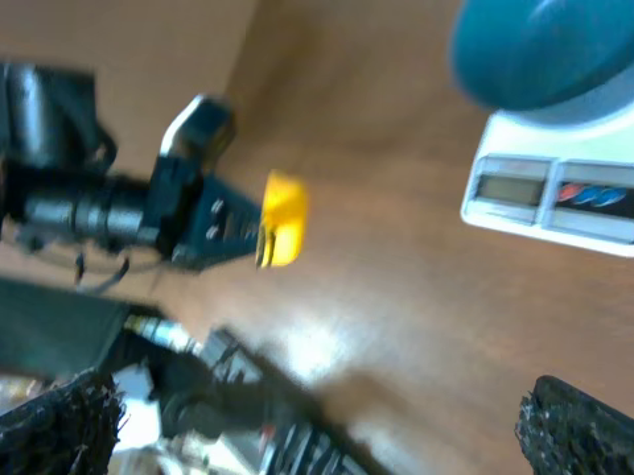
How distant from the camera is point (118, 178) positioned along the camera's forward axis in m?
0.306

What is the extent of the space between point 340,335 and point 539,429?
41.5 centimetres

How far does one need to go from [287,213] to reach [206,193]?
2.69 inches

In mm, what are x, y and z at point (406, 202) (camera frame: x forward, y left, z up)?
(476, -100, 39)

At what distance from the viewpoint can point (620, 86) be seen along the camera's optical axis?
0.255m

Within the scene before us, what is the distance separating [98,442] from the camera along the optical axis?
8.9 centimetres

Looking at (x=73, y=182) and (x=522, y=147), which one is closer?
(x=73, y=182)

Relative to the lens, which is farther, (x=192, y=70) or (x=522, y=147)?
(x=192, y=70)

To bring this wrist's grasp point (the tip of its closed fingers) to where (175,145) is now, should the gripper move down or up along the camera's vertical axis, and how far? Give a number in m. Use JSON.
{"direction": "up", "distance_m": 0.104}

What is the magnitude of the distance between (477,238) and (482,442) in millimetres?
176

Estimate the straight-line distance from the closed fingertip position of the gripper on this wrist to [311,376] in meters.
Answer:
0.442

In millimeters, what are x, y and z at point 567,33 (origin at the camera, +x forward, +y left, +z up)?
(340, -203, 166)

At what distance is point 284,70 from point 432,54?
1.140ft

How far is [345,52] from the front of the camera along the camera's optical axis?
645 millimetres

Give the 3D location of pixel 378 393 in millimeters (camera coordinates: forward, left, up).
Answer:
(436, -63, -160)

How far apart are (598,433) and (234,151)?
0.831 metres

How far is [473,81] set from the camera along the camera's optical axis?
13.46 inches

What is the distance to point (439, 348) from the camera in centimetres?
39.7

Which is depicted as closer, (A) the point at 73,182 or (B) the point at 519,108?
(B) the point at 519,108

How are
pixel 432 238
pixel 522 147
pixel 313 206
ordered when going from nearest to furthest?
pixel 522 147 < pixel 432 238 < pixel 313 206

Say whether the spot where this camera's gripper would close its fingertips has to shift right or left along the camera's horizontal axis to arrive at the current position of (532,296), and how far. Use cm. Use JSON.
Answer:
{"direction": "right", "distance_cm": 17.5}

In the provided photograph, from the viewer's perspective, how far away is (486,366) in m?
0.359

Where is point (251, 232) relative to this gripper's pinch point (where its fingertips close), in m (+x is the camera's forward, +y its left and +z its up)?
(0.223, 0.050, 0.038)

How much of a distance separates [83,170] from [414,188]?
320 millimetres

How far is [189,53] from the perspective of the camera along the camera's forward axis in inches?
36.42

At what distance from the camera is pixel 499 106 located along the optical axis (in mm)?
310

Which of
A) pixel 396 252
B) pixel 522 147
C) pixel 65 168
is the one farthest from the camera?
pixel 396 252
